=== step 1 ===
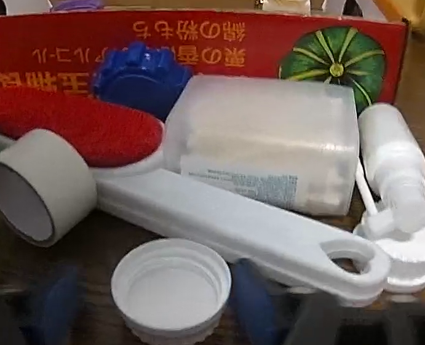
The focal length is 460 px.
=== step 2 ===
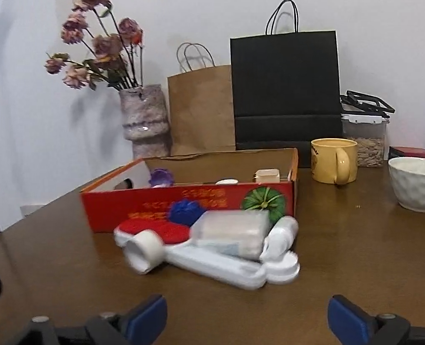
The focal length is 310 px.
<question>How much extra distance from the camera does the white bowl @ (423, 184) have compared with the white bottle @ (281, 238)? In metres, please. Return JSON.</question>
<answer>{"estimate_m": 0.062}</answer>
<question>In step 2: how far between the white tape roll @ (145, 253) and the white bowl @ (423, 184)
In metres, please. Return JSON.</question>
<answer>{"estimate_m": 0.387}</answer>
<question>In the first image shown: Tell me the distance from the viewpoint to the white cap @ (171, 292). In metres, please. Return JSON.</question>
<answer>{"estimate_m": 0.139}</answer>
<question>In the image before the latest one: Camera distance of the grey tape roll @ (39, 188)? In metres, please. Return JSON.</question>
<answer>{"estimate_m": 0.162}</answer>
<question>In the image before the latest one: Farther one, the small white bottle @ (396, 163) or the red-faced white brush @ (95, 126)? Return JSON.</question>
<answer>{"estimate": "red-faced white brush"}</answer>
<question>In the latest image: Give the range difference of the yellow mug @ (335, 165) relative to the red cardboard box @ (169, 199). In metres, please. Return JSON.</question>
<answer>{"estimate_m": 0.131}</answer>
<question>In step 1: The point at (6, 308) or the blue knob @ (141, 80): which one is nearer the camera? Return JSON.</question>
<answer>{"estimate": "point at (6, 308)"}</answer>
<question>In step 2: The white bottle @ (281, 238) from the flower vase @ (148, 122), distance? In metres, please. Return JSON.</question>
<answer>{"estimate_m": 0.624}</answer>
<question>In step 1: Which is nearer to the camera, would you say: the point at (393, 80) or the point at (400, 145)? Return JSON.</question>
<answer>{"estimate": "point at (400, 145)"}</answer>
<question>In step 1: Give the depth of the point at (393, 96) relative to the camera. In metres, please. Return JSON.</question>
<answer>{"estimate_m": 0.243}</answer>
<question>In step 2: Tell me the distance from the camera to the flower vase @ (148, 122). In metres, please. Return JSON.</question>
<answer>{"estimate_m": 0.844}</answer>
